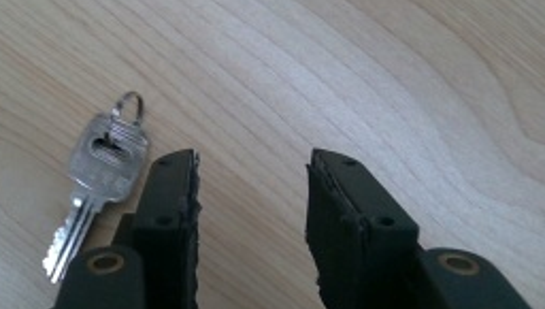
**What distance is the surface at (265,20) from the camera at? Round it.**
I'd estimate 16 cm.

**How far off is the surface at (201,252) from the surface at (75,135)? Round it.**
Approximately 6 cm.

**Give me the range from the camera to the surface at (75,135). Round it.**
Roughly 16 cm from the viewpoint.

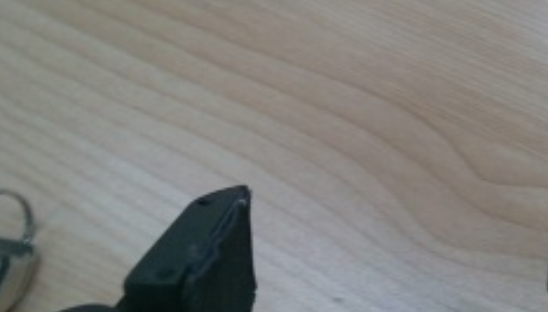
**What distance is the surface at (69,256) from the camera at? Round it.**
I'd estimate 15 cm.

**How far off is the surface at (179,310) from the surface at (331,50)? Round it.**
Approximately 13 cm.

**Give me the range from the camera to the surface at (413,266). Round it.**
Roughly 13 cm from the viewpoint.

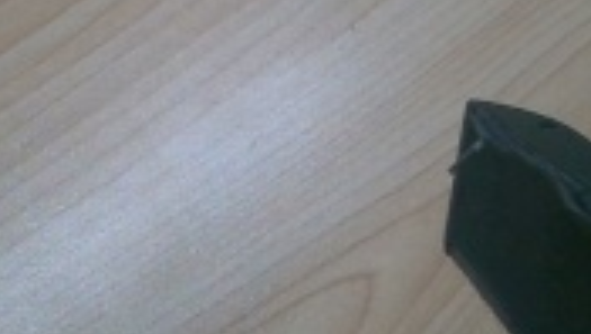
**What distance is the surface at (89,187) from the camera at? Round it.**
I'd estimate 17 cm.

**How far off is the surface at (146,133) from the surface at (89,187)? Round it.**
Approximately 2 cm.

**Give me the range from the camera to the surface at (386,160). Round it.**
Roughly 19 cm from the viewpoint.

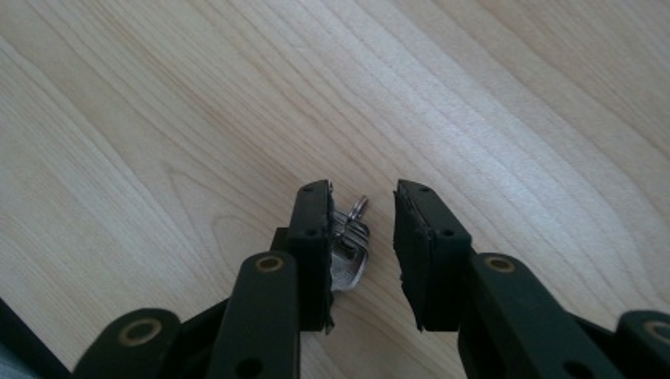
**What distance is the surface at (263,210) from the camera at? Round it.**
I'd estimate 14 cm.

**How far off is the surface at (76,303) from the surface at (312,90)? Round it.**
Approximately 14 cm.

**Give me the range from the camera to the surface at (312,90). Round it.**
Roughly 14 cm from the viewpoint.

